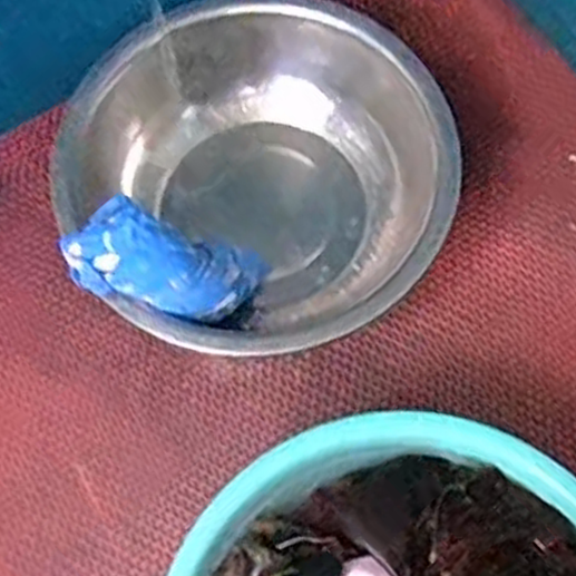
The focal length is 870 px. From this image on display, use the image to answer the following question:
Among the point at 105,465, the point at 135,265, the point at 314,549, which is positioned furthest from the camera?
the point at 105,465

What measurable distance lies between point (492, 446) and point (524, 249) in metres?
0.25

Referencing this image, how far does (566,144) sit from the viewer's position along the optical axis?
804mm

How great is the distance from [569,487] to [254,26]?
466 millimetres

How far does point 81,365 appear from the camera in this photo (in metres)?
0.76

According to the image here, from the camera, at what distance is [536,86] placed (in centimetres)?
81.5

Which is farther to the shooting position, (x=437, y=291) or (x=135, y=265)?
(x=437, y=291)

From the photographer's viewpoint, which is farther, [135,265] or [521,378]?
[521,378]

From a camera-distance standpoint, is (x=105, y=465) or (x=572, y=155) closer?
(x=105, y=465)

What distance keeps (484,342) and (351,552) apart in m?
0.27

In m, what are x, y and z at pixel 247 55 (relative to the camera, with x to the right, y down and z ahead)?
(-0.036, -0.207, 0.780)

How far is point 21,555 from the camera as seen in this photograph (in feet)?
2.30

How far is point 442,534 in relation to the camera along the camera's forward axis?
56.9 cm

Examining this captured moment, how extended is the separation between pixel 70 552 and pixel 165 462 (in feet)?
0.34

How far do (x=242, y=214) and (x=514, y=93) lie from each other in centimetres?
27.9

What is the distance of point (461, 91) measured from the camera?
0.82 metres

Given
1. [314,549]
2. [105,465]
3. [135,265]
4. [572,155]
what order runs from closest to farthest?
[314,549]
[135,265]
[105,465]
[572,155]

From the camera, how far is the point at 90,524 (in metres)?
0.71

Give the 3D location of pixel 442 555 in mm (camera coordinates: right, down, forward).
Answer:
(102, 175, 561)

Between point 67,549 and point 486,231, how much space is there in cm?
45.3

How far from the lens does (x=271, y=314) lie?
2.464 feet

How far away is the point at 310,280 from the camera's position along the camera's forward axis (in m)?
0.77

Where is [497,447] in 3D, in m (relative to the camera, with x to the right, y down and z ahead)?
(0.141, 0.107, 0.578)
